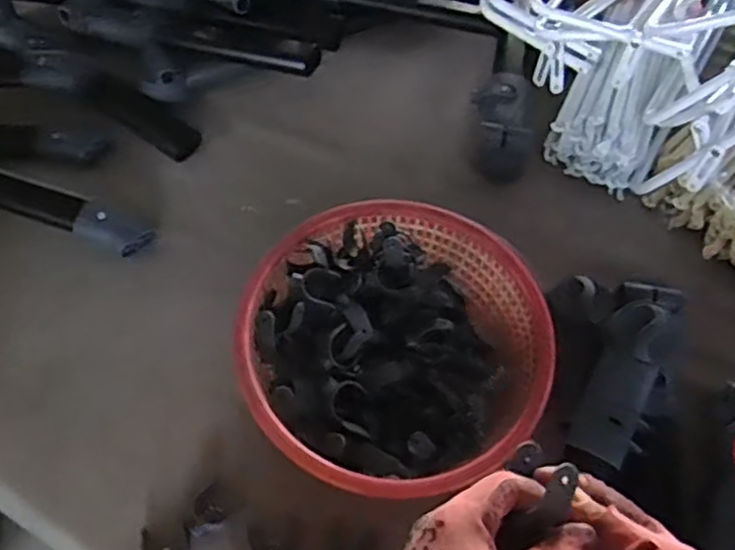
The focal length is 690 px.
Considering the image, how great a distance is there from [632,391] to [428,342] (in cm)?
20.3

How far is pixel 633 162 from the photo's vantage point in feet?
2.808

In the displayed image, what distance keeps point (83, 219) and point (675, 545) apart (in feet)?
2.216

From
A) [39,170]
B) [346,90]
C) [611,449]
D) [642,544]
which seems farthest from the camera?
[346,90]

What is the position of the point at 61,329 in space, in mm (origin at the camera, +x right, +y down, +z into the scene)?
(-331, 59, 747)

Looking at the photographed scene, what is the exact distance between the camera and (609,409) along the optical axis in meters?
0.661

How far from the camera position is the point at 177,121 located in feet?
2.892

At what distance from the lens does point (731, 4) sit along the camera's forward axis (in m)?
1.109

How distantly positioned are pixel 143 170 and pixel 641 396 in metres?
0.625

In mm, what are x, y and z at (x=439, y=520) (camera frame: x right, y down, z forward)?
(39, 134, 378)

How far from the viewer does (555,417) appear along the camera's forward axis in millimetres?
685

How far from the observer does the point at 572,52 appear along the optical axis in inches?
35.52

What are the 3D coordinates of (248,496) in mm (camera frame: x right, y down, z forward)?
(-114, 213, 663)

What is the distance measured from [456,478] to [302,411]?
0.535 feet

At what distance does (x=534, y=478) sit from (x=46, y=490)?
1.572 feet

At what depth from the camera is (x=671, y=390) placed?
71.0cm

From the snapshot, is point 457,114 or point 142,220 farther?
point 457,114

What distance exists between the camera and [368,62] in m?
0.938

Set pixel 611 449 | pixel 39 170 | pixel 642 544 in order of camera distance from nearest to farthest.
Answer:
pixel 642 544 < pixel 611 449 < pixel 39 170

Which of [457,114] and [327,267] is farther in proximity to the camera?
[457,114]

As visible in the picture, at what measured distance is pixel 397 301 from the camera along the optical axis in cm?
71.1

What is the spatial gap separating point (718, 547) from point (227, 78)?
77.7cm
